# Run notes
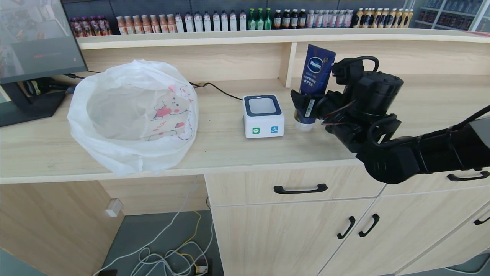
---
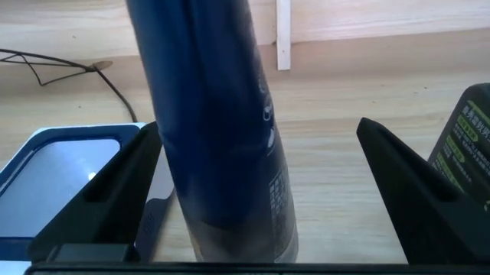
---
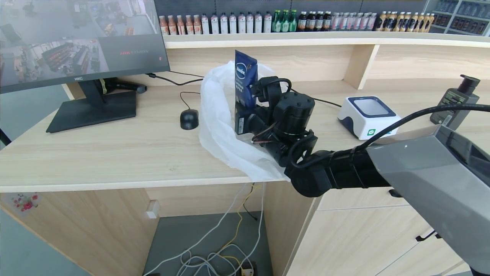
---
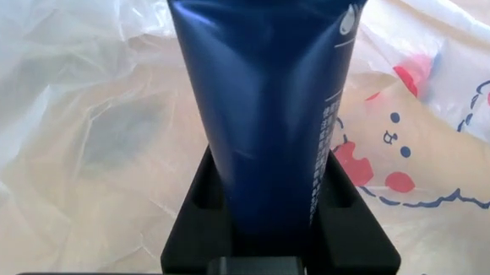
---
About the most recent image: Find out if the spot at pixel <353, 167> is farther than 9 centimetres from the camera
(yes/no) Yes
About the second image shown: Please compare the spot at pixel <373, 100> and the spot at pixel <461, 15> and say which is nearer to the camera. The spot at pixel <373, 100>
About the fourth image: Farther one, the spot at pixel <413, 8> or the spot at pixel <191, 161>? The spot at pixel <191, 161>
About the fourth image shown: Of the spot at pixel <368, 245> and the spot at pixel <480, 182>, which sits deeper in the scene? The spot at pixel <480, 182>
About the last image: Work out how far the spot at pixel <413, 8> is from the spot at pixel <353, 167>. 10.0 centimetres
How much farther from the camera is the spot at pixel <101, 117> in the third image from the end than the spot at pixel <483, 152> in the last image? 18.5 centimetres
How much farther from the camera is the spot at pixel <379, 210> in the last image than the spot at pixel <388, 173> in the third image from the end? 7.2 centimetres
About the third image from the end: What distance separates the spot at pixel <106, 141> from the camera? 17.3 centimetres
